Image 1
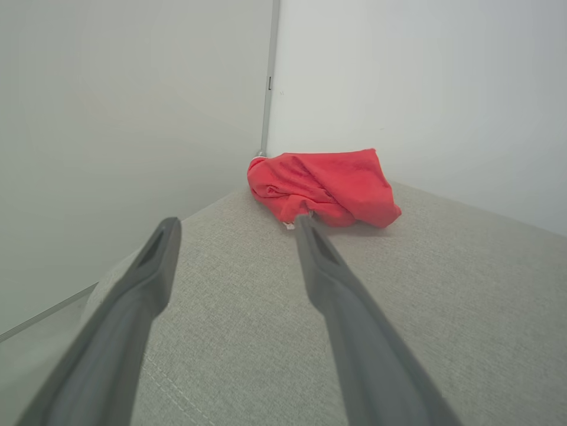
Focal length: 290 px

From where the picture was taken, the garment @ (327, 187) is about 13 inches away.
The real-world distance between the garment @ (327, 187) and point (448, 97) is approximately 19 inches.
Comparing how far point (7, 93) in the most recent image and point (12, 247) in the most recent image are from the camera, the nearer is point (7, 93) in the most recent image.
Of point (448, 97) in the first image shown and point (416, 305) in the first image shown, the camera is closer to point (416, 305) in the first image shown.
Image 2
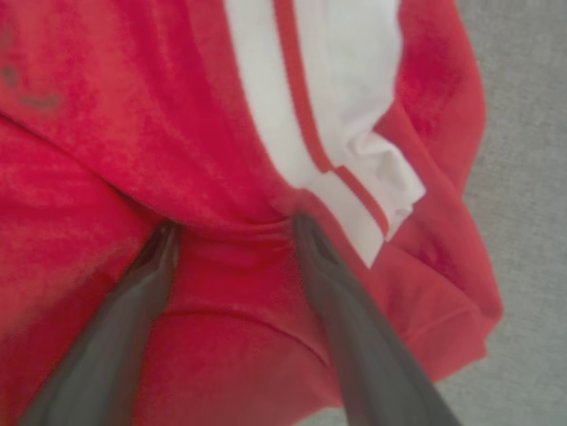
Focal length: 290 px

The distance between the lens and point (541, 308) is 5 inches.
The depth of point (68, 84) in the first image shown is 17 inches.
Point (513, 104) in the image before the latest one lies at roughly 23 inches from the camera.
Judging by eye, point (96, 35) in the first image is 17 inches from the camera.
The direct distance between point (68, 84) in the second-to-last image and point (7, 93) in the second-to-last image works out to 3 inches.
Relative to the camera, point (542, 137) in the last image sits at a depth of 4 inches.
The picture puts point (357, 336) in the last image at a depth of 3 inches.
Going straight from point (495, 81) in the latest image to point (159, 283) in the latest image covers 5 inches.
